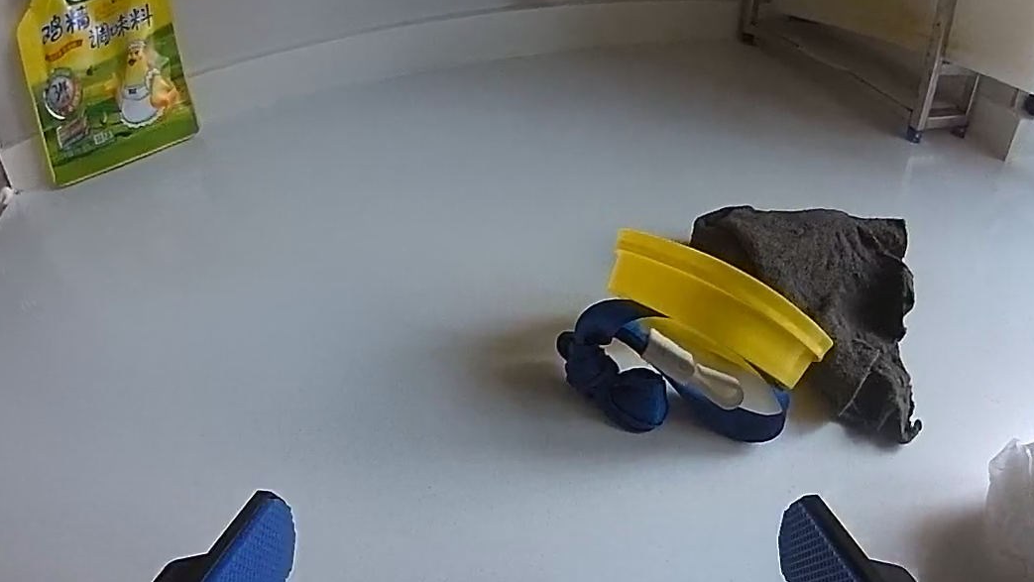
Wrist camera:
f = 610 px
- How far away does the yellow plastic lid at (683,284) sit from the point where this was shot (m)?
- 0.163 meters.
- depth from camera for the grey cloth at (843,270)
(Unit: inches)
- 8.9 inches.
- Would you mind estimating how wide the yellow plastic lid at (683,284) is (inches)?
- 0.8 inches.
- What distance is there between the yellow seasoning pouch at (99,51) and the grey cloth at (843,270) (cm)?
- 47.5 centimeters.
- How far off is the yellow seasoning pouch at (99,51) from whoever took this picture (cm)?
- 31.4 centimeters.
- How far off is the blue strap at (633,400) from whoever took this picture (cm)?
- 19.3 centimeters.
